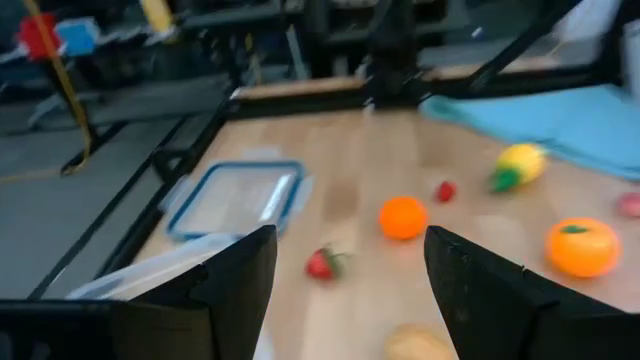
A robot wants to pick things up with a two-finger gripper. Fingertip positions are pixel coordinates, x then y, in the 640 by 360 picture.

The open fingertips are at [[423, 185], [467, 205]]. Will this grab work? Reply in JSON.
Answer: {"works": true}

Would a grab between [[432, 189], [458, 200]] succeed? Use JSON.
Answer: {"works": true}

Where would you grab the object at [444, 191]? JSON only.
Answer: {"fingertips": [[433, 187], [457, 202]]}

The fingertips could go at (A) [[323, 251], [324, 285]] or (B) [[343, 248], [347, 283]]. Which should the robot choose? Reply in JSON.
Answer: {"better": "A", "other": "slips"}

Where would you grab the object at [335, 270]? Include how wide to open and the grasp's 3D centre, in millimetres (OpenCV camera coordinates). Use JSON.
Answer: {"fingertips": [[305, 292], [340, 245]], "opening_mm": 71, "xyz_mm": [1, 94, 357]}

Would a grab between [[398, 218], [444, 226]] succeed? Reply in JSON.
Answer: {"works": false, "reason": "finger_hits_object"}

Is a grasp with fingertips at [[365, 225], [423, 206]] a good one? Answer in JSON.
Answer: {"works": true}

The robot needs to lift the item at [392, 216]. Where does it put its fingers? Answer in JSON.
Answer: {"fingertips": [[370, 223], [434, 226]]}

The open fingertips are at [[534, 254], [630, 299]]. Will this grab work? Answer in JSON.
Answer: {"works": false, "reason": "slips"}

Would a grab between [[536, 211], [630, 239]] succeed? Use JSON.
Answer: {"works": false, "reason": "misses"}

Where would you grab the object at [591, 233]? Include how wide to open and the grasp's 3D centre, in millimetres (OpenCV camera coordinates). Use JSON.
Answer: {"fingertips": [[536, 236], [626, 275]], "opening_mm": 74, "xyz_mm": [248, 69, 312]}

